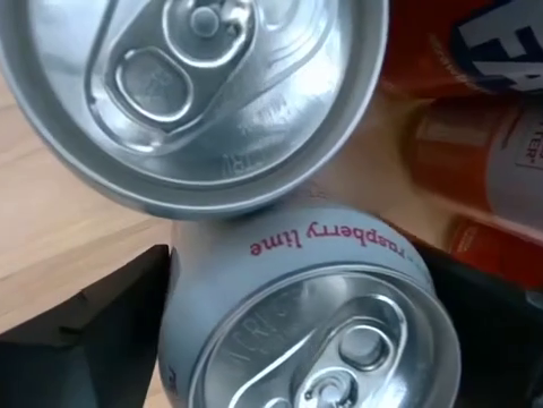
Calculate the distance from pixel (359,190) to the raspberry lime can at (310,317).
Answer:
Around 13.1 cm.
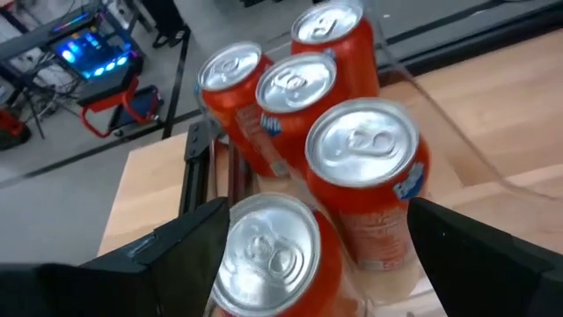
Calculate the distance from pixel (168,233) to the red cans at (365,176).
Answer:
Around 9.5 cm.
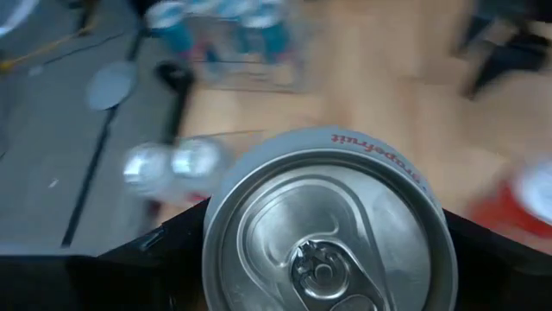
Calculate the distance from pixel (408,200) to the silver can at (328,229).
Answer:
Around 2.3 cm.
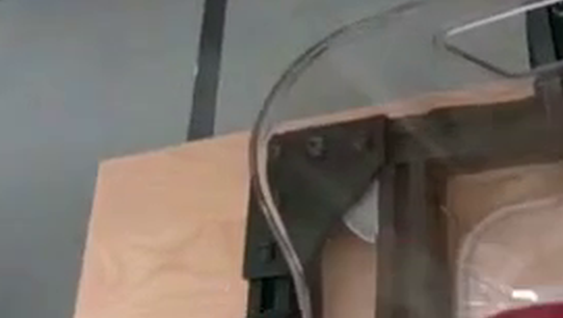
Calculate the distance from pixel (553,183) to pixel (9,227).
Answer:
Around 180.4 cm.
